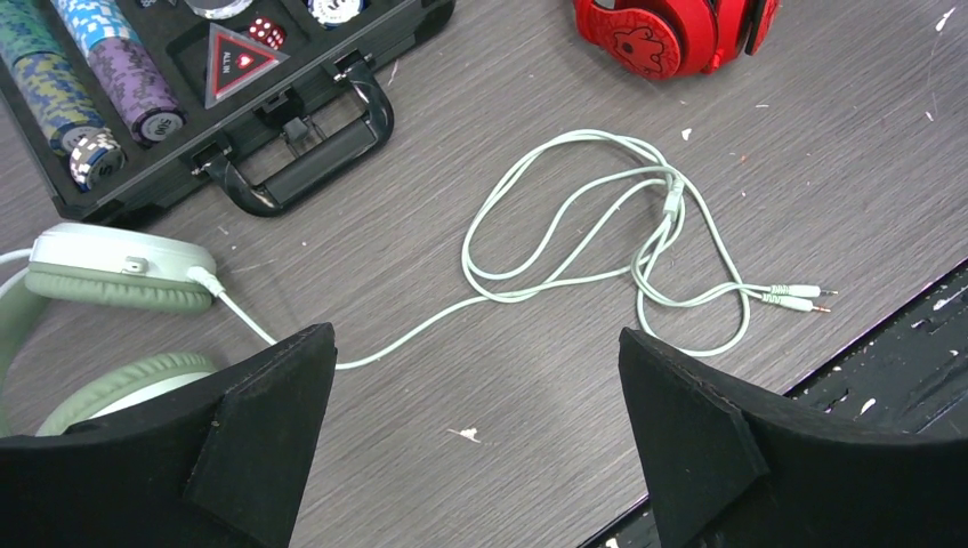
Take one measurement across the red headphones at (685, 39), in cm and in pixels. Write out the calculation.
Real size: about 12.5 cm
Opposite edges: (586, 39), (763, 39)
Size in pixels = 763 - 586 = 177 px
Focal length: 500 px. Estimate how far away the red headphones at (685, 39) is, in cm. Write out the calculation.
Distance = focal length * real size / size in pixels = 500 * 12.5 / 177 = 35.3 cm
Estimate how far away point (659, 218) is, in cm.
36.8
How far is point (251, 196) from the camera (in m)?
0.36
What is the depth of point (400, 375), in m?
0.35
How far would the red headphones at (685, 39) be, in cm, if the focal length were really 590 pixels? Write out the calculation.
Distance = focal length * real size / size in pixels = 590 * 12.5 / 177 = 41.7 cm
